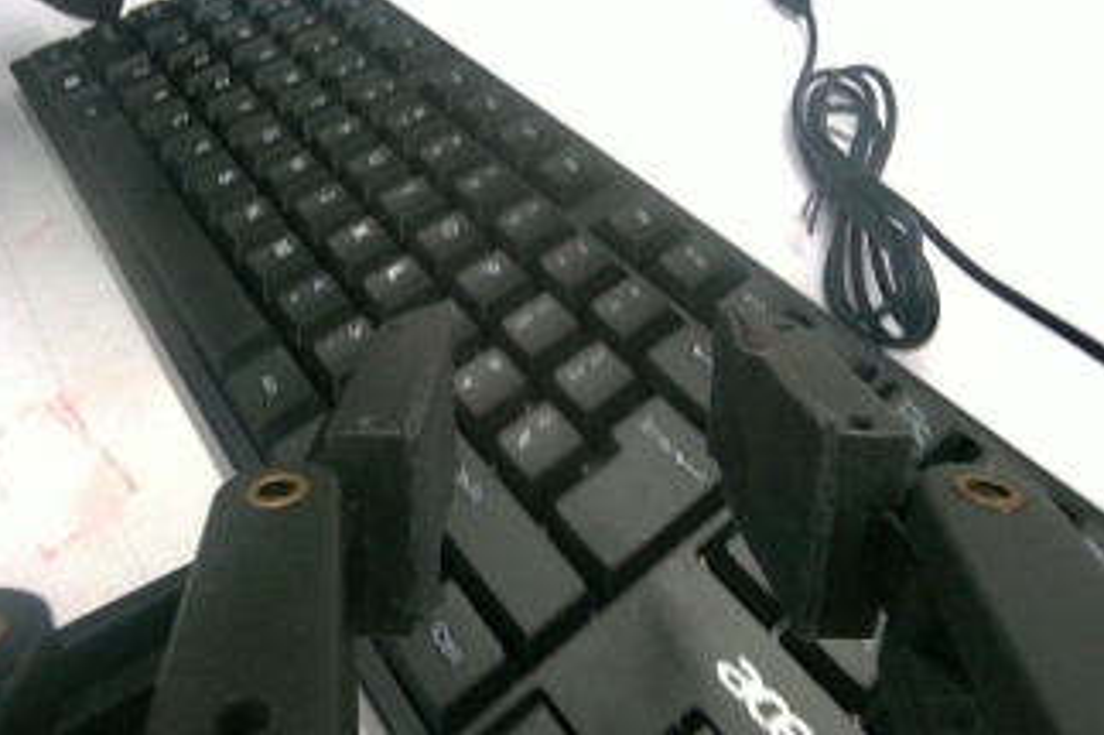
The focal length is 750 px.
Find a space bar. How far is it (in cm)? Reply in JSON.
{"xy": [230, 333], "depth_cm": 18.0}
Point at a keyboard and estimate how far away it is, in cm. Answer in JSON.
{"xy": [326, 179], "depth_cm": 21.2}
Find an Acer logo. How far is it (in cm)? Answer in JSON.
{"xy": [763, 702], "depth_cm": 12.5}
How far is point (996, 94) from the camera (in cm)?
25.5
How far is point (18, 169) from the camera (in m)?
0.26
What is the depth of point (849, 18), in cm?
28.9
